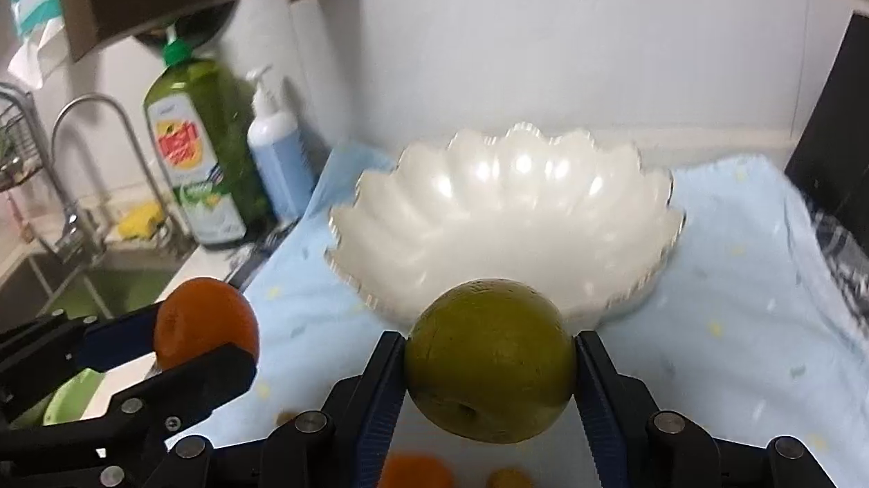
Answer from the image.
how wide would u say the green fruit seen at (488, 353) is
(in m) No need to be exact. 0.04
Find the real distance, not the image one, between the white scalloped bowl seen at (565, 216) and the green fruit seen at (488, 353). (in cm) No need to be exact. 32
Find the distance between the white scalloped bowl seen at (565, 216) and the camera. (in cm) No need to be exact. 41
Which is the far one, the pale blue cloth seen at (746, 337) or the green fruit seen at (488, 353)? pale blue cloth
